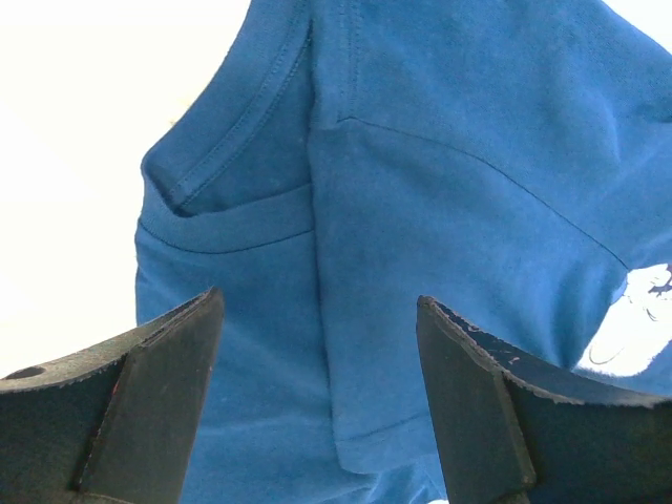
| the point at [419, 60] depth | 7.0 inches |
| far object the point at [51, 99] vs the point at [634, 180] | the point at [634, 180] |
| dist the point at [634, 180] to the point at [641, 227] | 1.4 inches |
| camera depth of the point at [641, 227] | 9.8 inches |
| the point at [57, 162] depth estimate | 6.4 inches |
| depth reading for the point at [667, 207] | 9.7 inches |
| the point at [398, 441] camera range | 10.4 inches |
